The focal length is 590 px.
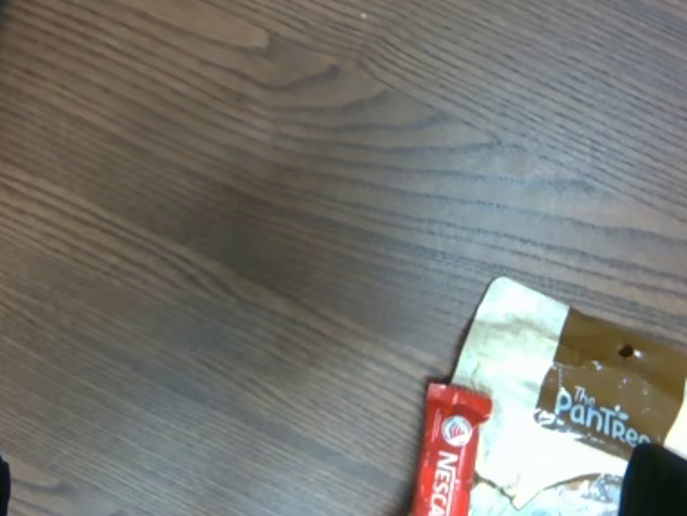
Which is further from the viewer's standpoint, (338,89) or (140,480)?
(140,480)

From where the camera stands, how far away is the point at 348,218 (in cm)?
31.8

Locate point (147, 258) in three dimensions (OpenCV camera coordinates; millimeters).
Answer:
(-109, 0, 321)

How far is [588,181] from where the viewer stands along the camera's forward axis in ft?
1.03

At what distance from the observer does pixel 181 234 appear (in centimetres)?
32.0

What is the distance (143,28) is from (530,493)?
32.3 centimetres

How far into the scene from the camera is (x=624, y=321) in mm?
324

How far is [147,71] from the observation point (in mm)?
310

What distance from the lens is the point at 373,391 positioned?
32.9 centimetres

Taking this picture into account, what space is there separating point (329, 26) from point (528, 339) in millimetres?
195

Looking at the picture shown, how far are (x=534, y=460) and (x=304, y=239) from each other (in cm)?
16.9

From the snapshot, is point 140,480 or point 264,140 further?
point 140,480

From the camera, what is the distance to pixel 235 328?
32.5cm

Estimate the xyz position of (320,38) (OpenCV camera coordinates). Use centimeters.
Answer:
(-1.2, -11.4, 30.8)

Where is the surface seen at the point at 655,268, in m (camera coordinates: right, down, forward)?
(0.165, 0.006, 0.320)

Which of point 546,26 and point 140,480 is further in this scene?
point 140,480

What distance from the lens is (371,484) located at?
1.099 ft

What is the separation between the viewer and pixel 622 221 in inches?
12.52

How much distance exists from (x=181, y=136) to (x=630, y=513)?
280mm

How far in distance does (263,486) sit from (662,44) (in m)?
0.32

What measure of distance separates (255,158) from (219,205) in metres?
0.03
